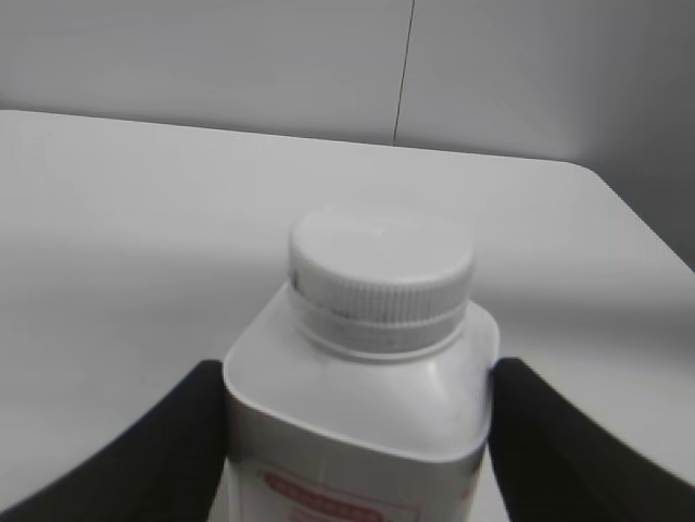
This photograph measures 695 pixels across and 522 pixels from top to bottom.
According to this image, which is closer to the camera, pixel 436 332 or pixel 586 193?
pixel 436 332

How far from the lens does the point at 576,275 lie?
345mm

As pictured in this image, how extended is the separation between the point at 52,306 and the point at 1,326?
0.024 metres

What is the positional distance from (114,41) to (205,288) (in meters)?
0.316

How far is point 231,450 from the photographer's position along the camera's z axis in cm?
11.8

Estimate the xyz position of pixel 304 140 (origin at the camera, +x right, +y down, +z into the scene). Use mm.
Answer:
(-42, -100, 524)

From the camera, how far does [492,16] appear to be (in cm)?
47.2

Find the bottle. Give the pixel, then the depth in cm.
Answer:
(358, 404), 10.3 cm

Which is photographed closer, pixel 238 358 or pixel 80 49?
pixel 238 358

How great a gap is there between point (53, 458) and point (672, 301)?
33.7cm

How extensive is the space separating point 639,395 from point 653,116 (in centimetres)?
35.2

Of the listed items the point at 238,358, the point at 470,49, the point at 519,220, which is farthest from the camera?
the point at 470,49

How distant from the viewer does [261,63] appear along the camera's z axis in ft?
1.639

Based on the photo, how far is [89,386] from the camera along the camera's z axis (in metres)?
0.231

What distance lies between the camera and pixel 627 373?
0.269 meters

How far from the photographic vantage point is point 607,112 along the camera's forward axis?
20.07 inches

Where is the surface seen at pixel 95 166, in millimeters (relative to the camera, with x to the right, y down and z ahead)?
(-201, -61, 428)

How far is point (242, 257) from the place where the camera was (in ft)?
1.083
